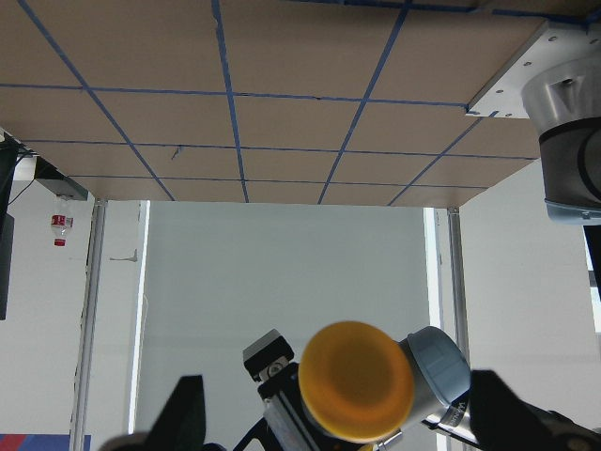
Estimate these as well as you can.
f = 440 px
Of pixel 31,276 and the cap at 357,381, the lower depth value goes to the cap at 357,381.
Comparing pixel 380,185 and pixel 258,164, the smaller distance from the camera belongs to pixel 258,164.
The distance from the camera to pixel 326,117 comes out to 0.85 m.
The camera sees pixel 230,194 at a depth of 1.35 m.
Of pixel 72,428 and pixel 493,242, the more remote from the camera is pixel 493,242.
The cap at 357,381 lies at a distance from pixel 72,428 of about 1.36 m.
